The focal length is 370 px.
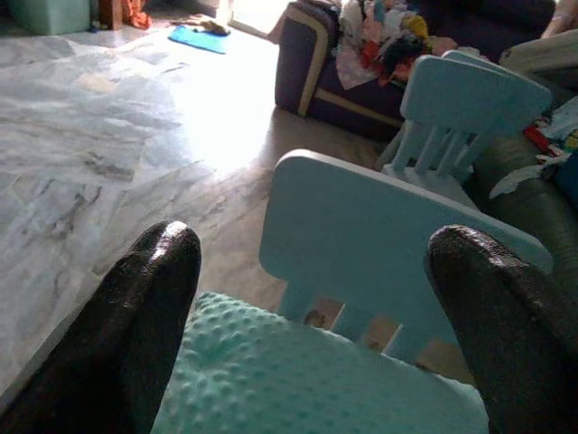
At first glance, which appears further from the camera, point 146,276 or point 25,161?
point 25,161

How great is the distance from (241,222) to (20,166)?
755mm

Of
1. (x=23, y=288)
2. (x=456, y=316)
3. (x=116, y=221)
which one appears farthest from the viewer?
(x=116, y=221)

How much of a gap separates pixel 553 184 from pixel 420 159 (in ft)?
1.327

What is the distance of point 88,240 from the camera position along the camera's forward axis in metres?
1.077

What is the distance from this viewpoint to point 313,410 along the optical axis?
0.418 meters

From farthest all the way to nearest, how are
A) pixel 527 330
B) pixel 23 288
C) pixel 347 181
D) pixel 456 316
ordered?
1. pixel 23 288
2. pixel 347 181
3. pixel 456 316
4. pixel 527 330

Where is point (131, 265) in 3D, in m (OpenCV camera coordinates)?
(-0.033, 0.010, 0.075)

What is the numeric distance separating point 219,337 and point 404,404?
248mm

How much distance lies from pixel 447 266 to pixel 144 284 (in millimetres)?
73

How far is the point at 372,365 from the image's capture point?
1.622ft

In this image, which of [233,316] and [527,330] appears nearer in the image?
[527,330]

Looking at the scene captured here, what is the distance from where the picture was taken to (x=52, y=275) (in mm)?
970

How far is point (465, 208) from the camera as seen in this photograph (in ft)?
1.521

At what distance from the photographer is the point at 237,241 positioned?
1.234 m

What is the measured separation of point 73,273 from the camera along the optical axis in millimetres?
989

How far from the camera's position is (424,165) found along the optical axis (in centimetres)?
127.6

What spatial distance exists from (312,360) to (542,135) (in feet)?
4.618

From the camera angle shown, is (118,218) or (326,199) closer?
(326,199)

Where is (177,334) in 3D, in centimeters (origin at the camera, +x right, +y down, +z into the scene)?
(-2.8, 2.8, 8.8)

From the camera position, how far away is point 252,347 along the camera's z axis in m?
0.469

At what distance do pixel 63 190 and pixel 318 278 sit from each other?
40.92 inches

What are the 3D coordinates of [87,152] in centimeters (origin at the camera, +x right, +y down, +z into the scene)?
(-76.6, -24.4, 135.3)
